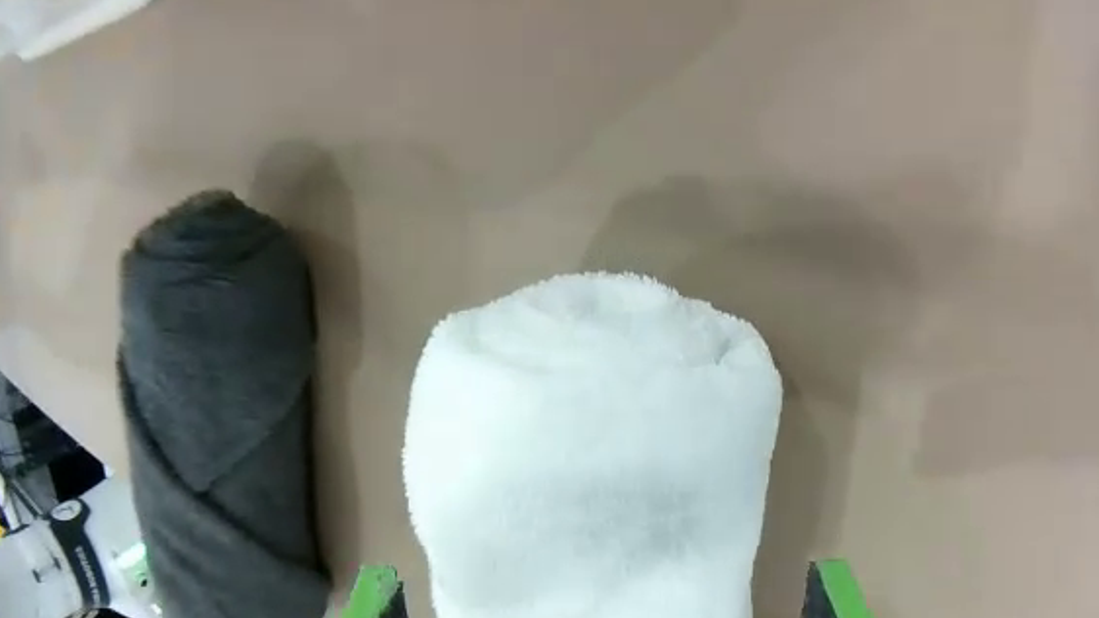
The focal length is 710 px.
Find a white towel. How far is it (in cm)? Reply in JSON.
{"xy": [587, 452], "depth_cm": 13.7}
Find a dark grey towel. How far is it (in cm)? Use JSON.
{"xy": [218, 331], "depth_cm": 21.2}
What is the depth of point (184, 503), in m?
0.24
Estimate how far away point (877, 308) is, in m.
0.17
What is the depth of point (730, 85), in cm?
16.8
